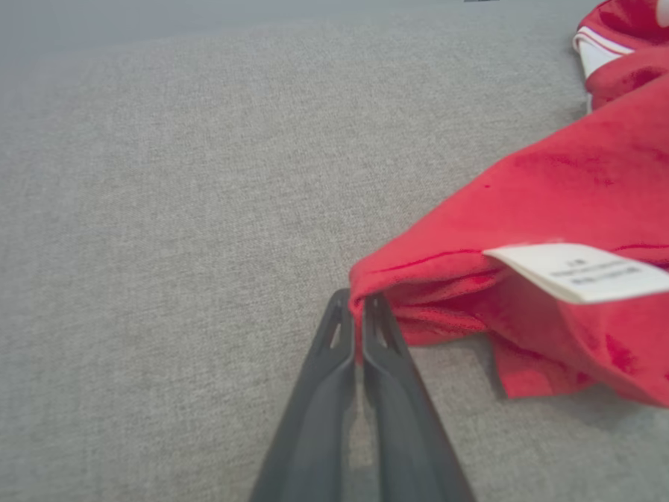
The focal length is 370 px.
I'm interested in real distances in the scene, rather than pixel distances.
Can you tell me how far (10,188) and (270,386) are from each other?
6.02 inches

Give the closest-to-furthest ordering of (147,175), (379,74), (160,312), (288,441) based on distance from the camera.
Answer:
(288,441) → (160,312) → (147,175) → (379,74)

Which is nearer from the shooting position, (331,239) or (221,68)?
(331,239)

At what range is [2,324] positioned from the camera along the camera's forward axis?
5.04 inches

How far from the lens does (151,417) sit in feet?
0.352

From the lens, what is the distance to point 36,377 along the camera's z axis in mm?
116

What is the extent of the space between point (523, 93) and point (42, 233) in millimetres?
235

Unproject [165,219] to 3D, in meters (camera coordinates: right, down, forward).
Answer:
(-0.066, -0.012, 0.151)

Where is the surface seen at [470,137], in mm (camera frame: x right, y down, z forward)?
(65, -54, 173)

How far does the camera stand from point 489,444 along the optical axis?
0.322 feet

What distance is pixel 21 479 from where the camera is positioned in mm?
100

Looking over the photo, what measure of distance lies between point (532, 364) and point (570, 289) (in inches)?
1.80

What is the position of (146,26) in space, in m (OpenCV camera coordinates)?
(-0.239, -0.286, 0.496)

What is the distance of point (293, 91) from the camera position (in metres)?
0.205

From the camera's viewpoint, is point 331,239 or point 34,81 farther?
point 34,81

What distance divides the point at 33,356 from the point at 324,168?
0.124 meters

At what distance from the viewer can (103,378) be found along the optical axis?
4.52 inches

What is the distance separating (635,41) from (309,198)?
239 mm

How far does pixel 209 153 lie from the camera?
17.5 centimetres

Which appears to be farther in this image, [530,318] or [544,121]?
[544,121]

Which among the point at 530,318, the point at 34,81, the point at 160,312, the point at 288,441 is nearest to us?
the point at 288,441

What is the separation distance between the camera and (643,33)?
223 mm
